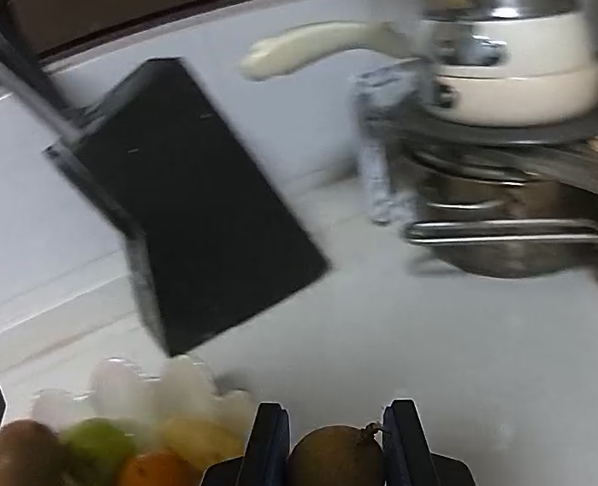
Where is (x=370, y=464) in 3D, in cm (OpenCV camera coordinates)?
(1.6, 4.9, 11.0)

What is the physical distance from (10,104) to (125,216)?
0.166 meters

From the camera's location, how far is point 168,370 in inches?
13.19

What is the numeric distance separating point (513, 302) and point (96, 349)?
0.382 metres

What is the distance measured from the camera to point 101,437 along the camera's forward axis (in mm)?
302

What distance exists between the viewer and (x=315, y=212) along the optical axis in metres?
0.571

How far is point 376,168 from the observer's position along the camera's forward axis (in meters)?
0.517

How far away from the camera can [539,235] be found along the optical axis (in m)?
0.367

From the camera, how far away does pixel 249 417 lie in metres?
0.280

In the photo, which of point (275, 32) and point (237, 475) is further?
point (275, 32)

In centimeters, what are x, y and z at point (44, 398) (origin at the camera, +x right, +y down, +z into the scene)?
(-17.8, 10.4, 32.6)

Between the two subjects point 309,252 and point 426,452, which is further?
point 309,252

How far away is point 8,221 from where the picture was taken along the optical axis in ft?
1.443

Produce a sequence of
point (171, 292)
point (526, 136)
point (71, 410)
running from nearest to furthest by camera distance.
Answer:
1. point (71, 410)
2. point (526, 136)
3. point (171, 292)

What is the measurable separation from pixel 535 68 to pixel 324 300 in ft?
0.870

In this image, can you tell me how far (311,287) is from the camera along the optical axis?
1.604 ft

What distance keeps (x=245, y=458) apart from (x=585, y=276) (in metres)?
0.409

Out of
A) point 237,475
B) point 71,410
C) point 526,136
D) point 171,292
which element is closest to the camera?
point 237,475

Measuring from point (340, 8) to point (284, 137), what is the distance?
0.488 ft

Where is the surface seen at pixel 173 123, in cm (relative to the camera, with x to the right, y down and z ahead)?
(-9.1, -8.6, 36.8)

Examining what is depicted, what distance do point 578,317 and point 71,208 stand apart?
0.453 m

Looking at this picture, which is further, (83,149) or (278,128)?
(278,128)

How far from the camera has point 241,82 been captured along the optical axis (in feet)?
1.624
